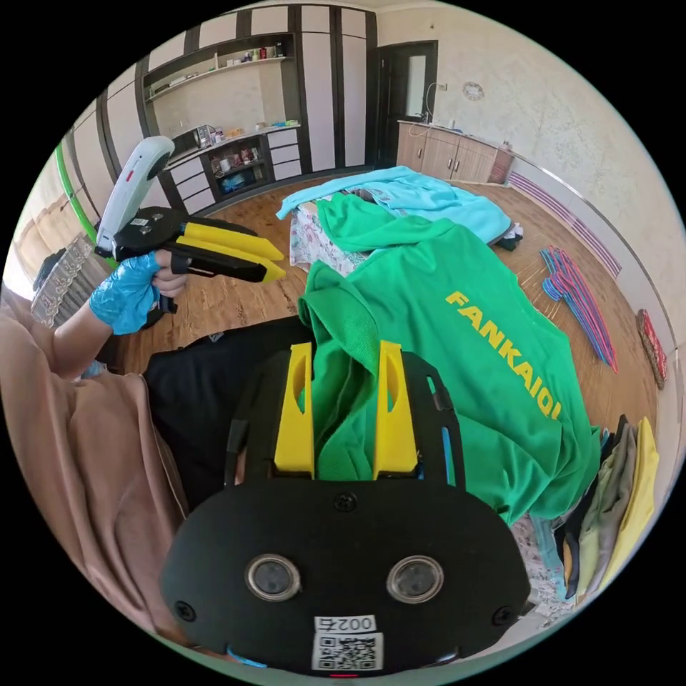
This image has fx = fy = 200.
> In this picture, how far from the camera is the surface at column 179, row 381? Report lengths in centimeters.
18.3 cm.
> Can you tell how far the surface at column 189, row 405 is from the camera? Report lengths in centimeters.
17.1 cm.
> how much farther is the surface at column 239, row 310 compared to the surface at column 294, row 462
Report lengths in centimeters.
107.2 cm.
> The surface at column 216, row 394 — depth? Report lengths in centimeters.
18.3 cm.
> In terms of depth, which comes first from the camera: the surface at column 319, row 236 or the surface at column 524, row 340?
The surface at column 524, row 340.
